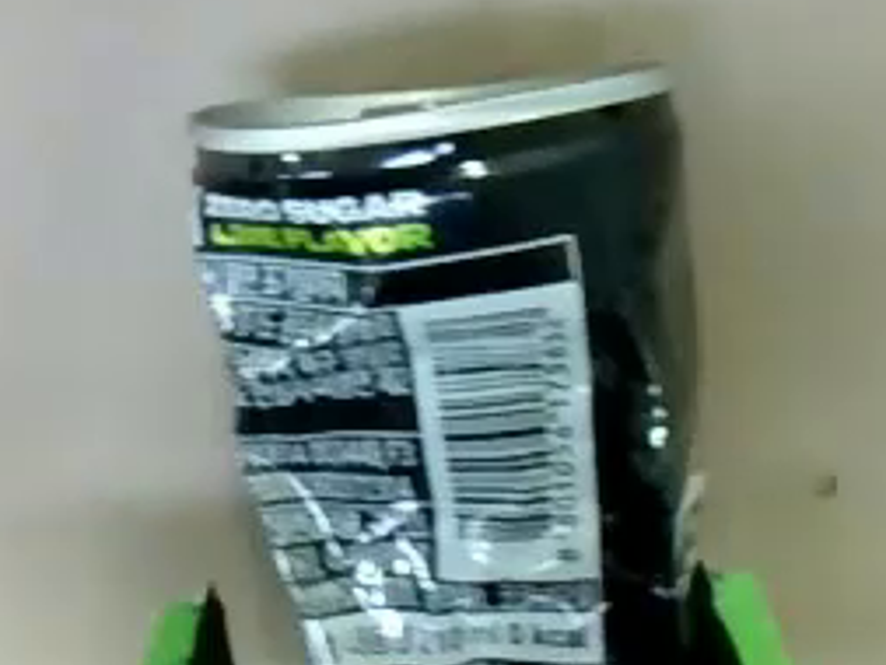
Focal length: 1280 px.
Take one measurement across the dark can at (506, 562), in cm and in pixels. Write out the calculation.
Actual size ≈ 4.3 cm
Opposite edges: (286, 581), (684, 548)
Size in pixels = √((684 − 286)² + (581 − 548)²) = 399 px
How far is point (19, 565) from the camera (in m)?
0.173
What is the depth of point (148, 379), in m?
0.163
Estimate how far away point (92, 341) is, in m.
0.162
